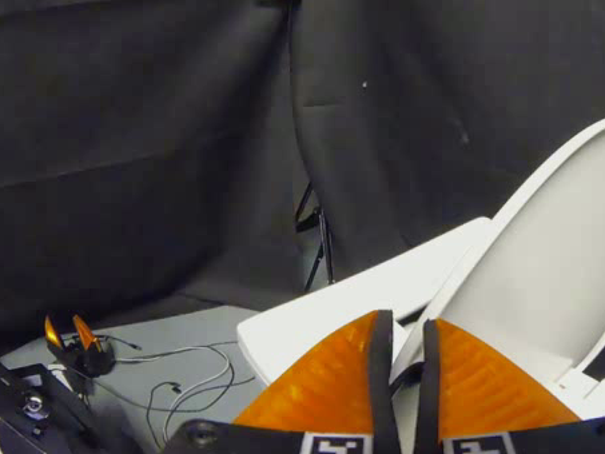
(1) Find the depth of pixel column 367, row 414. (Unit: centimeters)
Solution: 9.3 cm
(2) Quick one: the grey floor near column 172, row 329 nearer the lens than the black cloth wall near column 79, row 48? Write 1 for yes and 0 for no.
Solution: 0
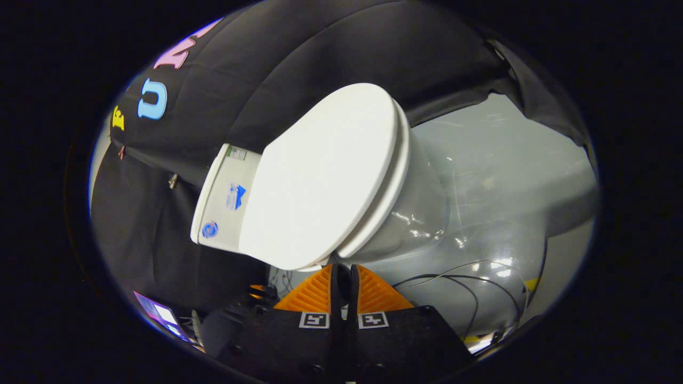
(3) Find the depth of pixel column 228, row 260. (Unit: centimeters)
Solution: 104.2 cm
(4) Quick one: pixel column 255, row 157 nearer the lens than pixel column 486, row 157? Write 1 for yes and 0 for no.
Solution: 0
